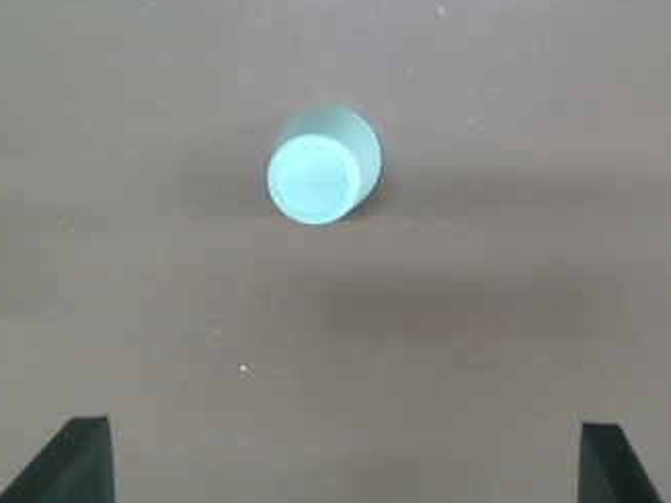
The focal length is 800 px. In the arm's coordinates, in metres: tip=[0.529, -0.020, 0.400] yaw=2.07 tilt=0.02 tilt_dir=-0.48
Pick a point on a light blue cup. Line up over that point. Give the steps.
Light blue cup: at (327, 159)
Spot straight below the gripper: (396, 164)
Offset right in the image ~ -0.039 m
Offset up in the image ~ 0.016 m
Image right, in the arm's axes = (cos(yaw), sin(yaw)) = (cos(2.07), sin(2.07)) = (-0.479, 0.878)
Image up, in the arm's axes = (-sin(yaw), cos(yaw)) = (-0.878, -0.479)
Move = offset right * image right + offset up * image up = -0.039 * (-0.479, 0.878) + 0.016 * (-0.878, -0.479) = (0.005, -0.042) m
New position = tip + move = (0.529, -0.020) + (0.005, -0.042) = (0.534, -0.062) m
Length of the move = sqrt(0.005**2 + (-0.042)**2) = 0.042 m
Lined up to begin with (within 0.02 m)? 0.042 >= 0.02, so no
